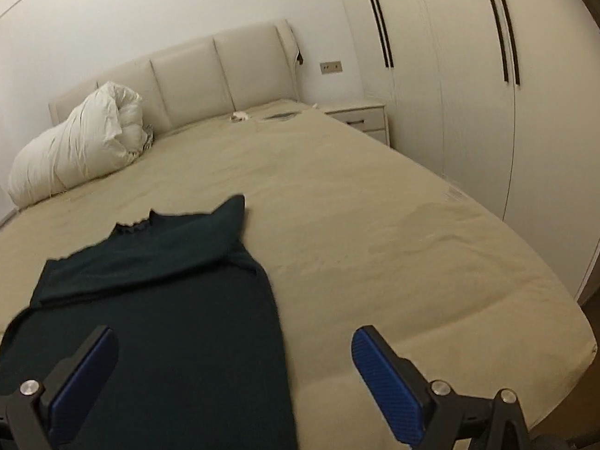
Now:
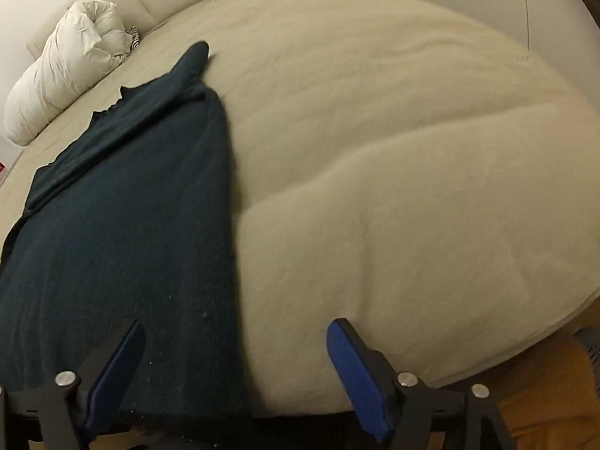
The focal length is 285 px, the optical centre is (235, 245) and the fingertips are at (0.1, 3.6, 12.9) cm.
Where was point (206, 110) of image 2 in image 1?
[258, 287]
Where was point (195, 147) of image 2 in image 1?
[249, 324]
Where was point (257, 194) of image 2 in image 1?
[308, 380]
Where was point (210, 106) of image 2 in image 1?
[262, 285]
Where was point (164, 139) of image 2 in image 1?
[211, 298]
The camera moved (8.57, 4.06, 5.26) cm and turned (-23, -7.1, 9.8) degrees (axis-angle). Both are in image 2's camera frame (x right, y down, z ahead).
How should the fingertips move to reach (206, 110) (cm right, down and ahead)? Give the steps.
Same point in image 1: (258, 287)
Lens distortion: small
Corrected for the turn = (258, 287) rotated by (23, 7.1, -9.8) degrees = (292, 163)
Disparity in x = 292 - 206 = 86 px
Pixels from centre = 292 - 235 = 57 px
Depth = (focal length · move right - pixels from centre · move ahead) / disparity = (285 · 8.57 - 57 · 5.26) / 86 = (2442.45 - 299.82) / 86 = 2142.63 / 86 = 24.9 cm
Right of the camera ≈ -2.7 cm
Down from the camera ≈ -12.9 cm
Offset = (right, down, depth) - fingertips = (-2.7, -12.9, 24.9) - (0.1, 3.6, 12.9) = (-2.8, -16.5, 12.0) cm
Between the fingers? no
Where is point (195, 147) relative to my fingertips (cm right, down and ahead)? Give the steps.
Same point in image 1: (249, 324)
Lens distortion: small
Corrected for the turn = (249, 324) rotated by (23, 7.1, -9.8) degrees = (288, 202)
Disparity in x = 288 - 195 = 93 px
Pixels from centre = 288 - 235 = 53 px
Depth = (focal length · move right - pixels from centre · move ahead) / disparity = (285 · 8.57 - 53 · 5.26) / 93 = (2442.45 - 278.78) / 93 = 2163.67 / 93 = 23.3 cm
Right of the camera ≈ -3.4 cm
Down from the camera ≈ -8.4 cm
Offset = (right, down, depth) - fingertips = (-3.4, -8.4, 23.3) - (0.1, 3.6, 12.9) = (-3.5, -12.0, 10.4) cm
Between the fingers? no
